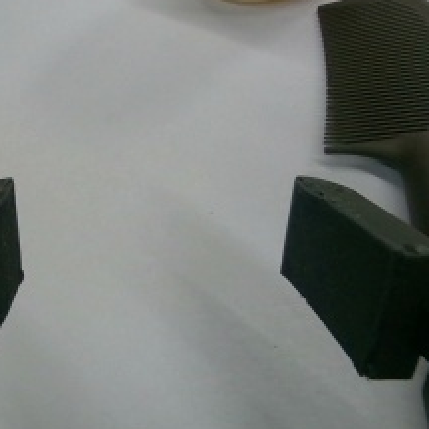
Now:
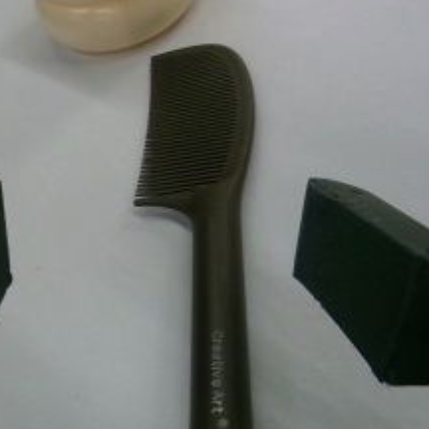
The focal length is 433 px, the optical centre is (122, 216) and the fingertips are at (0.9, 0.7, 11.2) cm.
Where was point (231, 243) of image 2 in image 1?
out of view
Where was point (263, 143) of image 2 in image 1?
out of view
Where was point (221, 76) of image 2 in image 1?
[410, 24]
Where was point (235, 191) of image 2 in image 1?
out of view
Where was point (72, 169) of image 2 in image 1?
[238, 117]
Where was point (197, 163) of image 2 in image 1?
[395, 112]
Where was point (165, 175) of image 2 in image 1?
[353, 124]
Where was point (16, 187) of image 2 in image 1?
[175, 134]
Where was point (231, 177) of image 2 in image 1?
out of view
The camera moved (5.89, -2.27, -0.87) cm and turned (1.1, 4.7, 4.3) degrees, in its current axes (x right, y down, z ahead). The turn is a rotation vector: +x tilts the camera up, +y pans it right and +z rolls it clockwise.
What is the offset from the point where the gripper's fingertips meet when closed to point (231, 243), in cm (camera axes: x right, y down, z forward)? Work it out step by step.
In image 1: out of view, so can't triangulate
Estimated depth ~ 15.9 cm
Right of the camera = (x - centre x) * depth / focal length = (231 - 122) * 15.9 / 433 = 4.0 cm
Down from the camera = (y - centre y) * depth / focal length = (243 - 216) * 15.9 / 433 = 1.0 cm
Offset = (right, down, depth) - fingertips = (4.0, 1.0, 15.9) - (0.9, 0.7, 11.2) = (3.1, 0.3, 4.7) cm
Between the fingers? no
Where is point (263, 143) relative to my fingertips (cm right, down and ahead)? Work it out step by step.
In image 1: out of view, so can't triangulate
Estimated depth ~ 19.3 cm
Right of the camera = (x - centre x) * depth / focal length = (263 - 122) * 19.3 / 433 = 6.3 cm
Down from the camera = (y - centre y) * depth / focal length = (143 - 216) * 19.3 / 433 = -3.3 cm
Offset = (right, down, depth) - fingertips = (6.3, -3.3, 19.3) - (0.9, 0.7, 11.2) = (5.4, -4.0, 8.1) cm
Between the fingers? no
